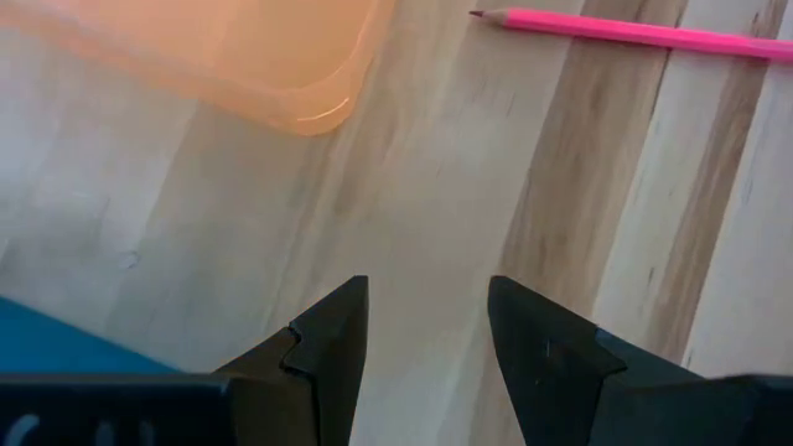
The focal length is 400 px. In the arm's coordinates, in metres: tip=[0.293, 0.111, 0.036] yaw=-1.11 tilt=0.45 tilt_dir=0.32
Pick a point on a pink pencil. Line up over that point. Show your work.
Pink pencil: at (657, 32)
Going straight down, the gripper lands at: (416, 286)
Gap right in the image ≈ 0.103 m
Gap up in the image ≈ 0.107 m
Image right, in the arm's axes = (cos(yaw), sin(yaw)) = (cos(-1.11), sin(-1.11)) = (0.445, -0.896)
Image up, in the arm's axes = (-sin(yaw), cos(yaw)) = (0.896, 0.445)
Move = gap right × image right + gap up × image up = 0.103 × (0.445, -0.896) + 0.107 × (0.896, 0.445) = (0.142, -0.045) m
Target = tip + move = (0.293, 0.111) + (0.142, -0.045) = (0.435, 0.066) m
Distance to move = √(0.142² + (-0.045)²) = 0.149 m
Lined up to begin with (within 0.02 m)? 0.149 ≥ 0.02, so no
